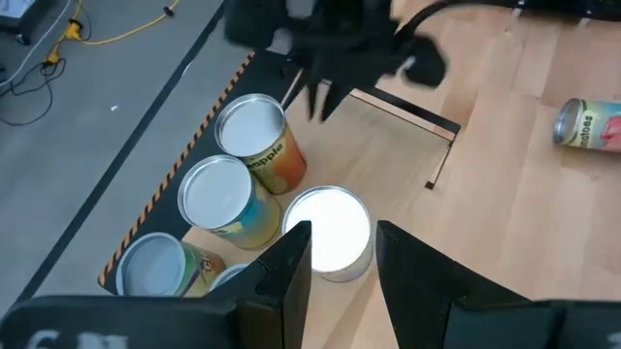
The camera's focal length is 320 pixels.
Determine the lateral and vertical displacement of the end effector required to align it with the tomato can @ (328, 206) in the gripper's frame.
0.1 centimeters to the right, 5.0 centimeters down
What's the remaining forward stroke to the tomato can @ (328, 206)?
12.8 centimeters
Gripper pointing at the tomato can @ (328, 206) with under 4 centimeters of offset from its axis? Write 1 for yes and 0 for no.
0
